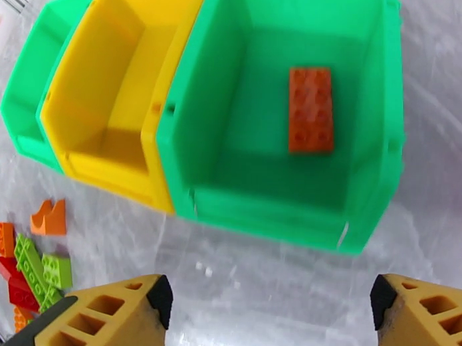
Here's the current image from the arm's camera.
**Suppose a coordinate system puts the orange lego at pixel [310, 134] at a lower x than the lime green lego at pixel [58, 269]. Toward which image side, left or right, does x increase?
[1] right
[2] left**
2

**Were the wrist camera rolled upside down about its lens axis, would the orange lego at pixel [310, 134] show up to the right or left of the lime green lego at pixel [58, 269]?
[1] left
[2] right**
1

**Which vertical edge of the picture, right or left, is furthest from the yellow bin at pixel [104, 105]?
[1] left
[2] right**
2

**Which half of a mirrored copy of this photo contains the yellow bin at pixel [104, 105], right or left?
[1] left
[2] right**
2

